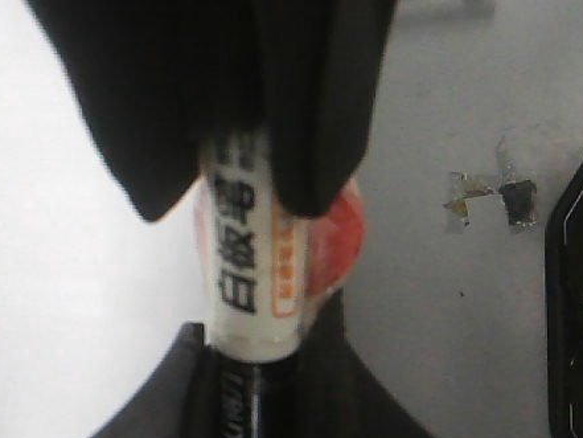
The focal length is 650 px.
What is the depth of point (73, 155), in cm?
31.5
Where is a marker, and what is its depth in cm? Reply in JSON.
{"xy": [254, 241], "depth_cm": 9.3}
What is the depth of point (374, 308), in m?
1.036
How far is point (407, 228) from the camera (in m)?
1.038
